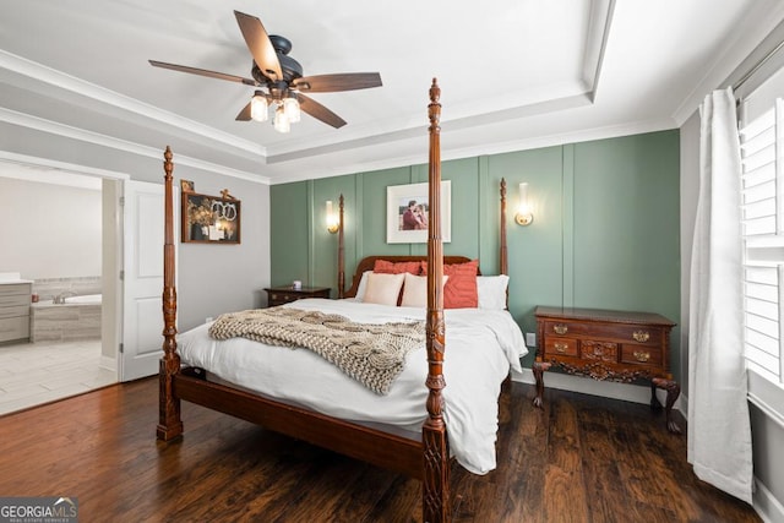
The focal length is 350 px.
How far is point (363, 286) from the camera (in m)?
3.92
